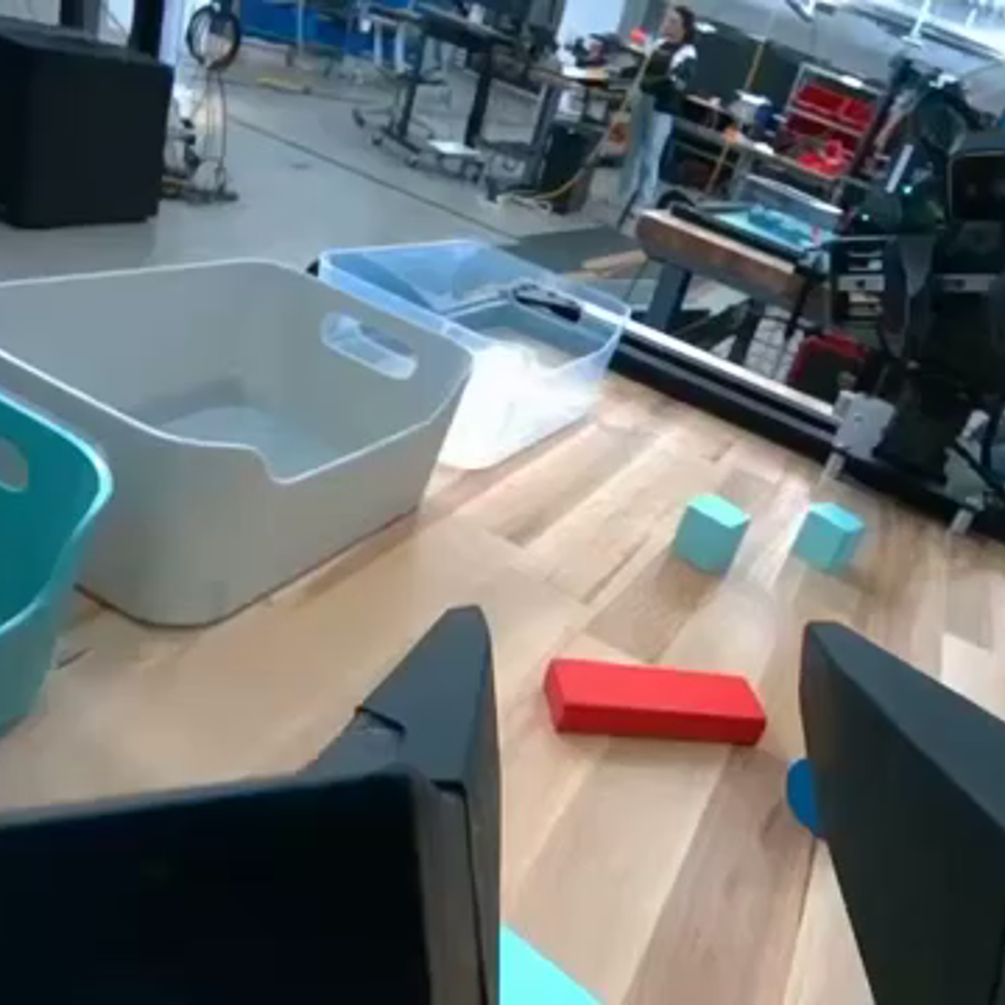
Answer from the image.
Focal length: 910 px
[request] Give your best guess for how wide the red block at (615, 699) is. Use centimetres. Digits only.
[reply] 2.8
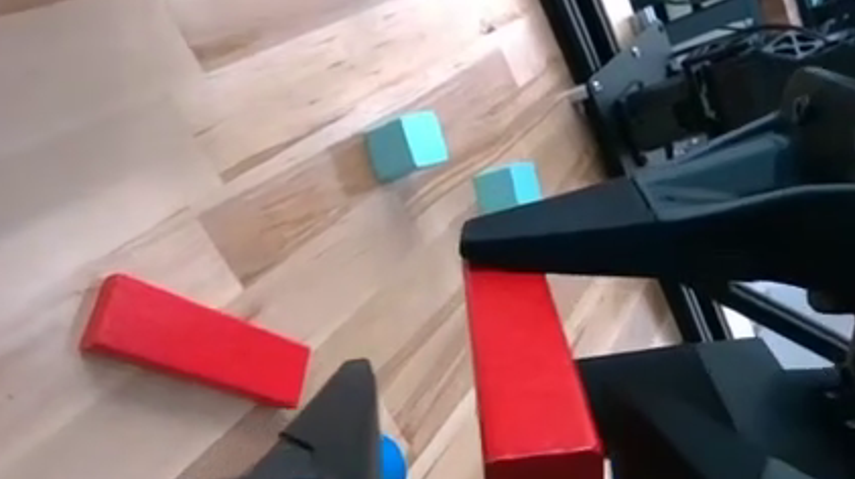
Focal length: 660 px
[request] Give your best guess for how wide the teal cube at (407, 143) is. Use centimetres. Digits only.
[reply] 2.9
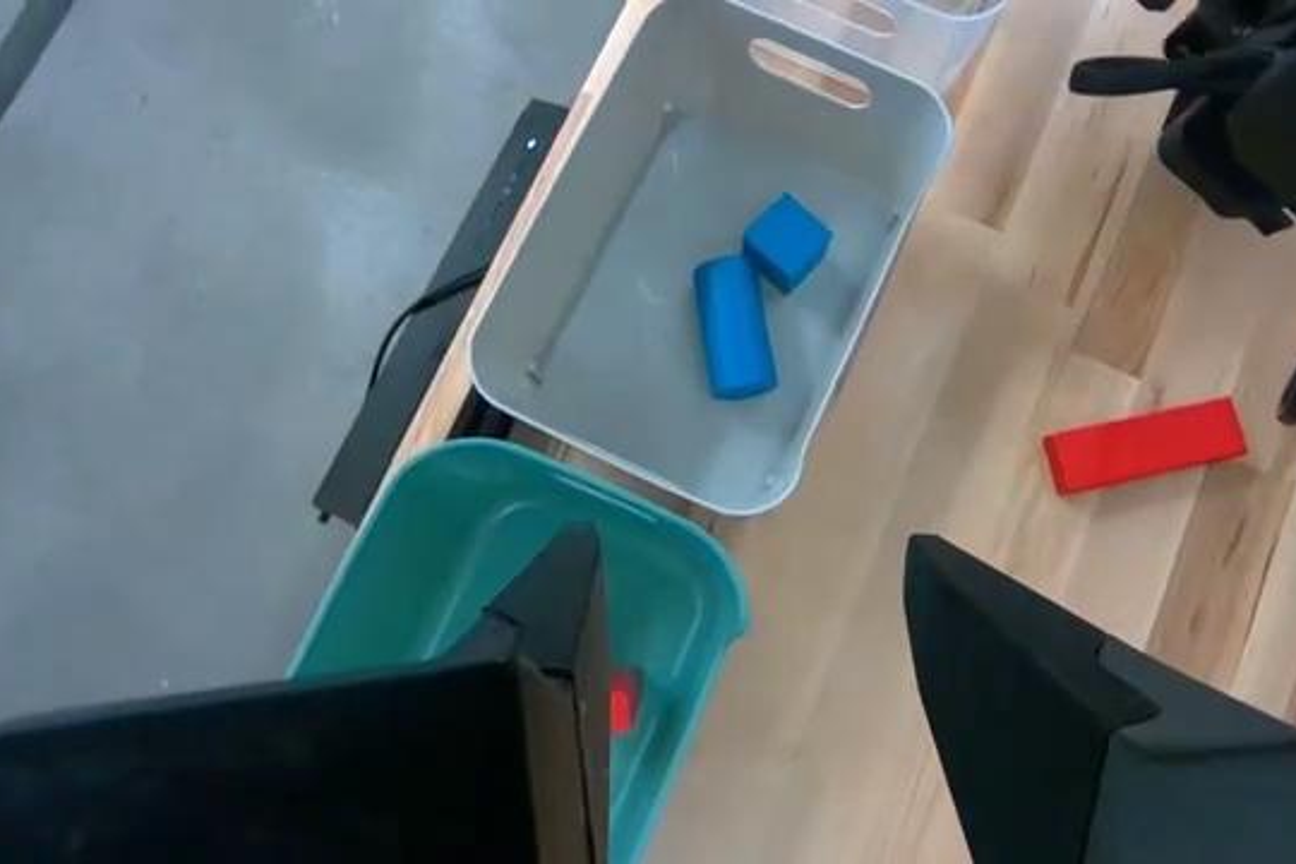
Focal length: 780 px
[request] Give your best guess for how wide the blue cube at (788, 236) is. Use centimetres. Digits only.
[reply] 3.5
